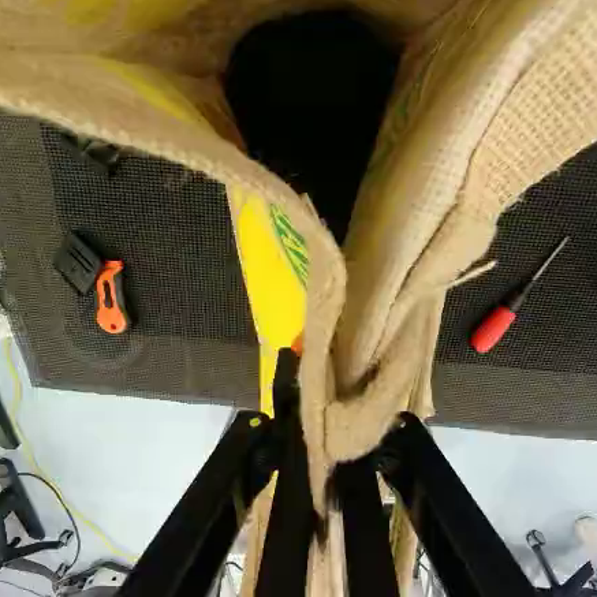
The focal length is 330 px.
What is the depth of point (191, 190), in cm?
38.2
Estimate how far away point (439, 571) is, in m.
0.097
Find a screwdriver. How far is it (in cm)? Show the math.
Location: (491, 331)
Endpoints: (475, 350), (567, 236)
Span in pixels = sqrt((567 - 475)^2 + (350 - 236)^2) = 146 px
Actual span ≈ 17.1 cm
Distance = focal length * actual span / span in pixels = 330 * 17.1 / 146 = 38.7 cm
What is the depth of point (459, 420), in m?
0.490
